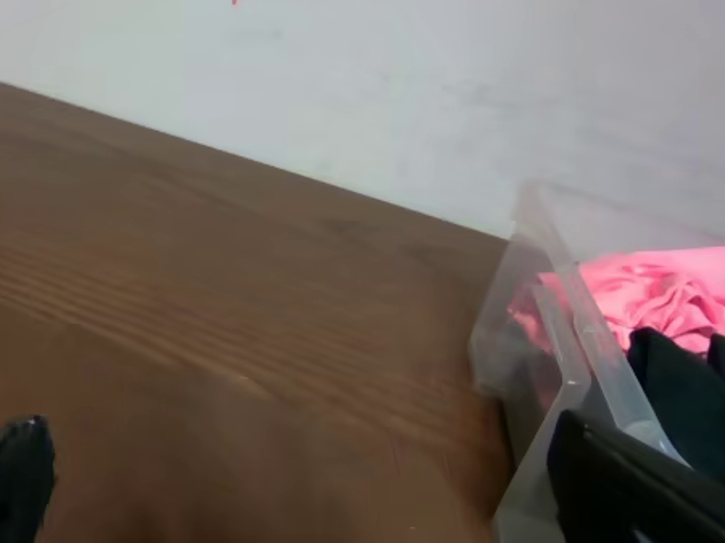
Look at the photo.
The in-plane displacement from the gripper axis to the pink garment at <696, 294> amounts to 24.6 cm to the right and 8.6 cm down.
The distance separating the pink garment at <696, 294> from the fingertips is 32.8 cm.
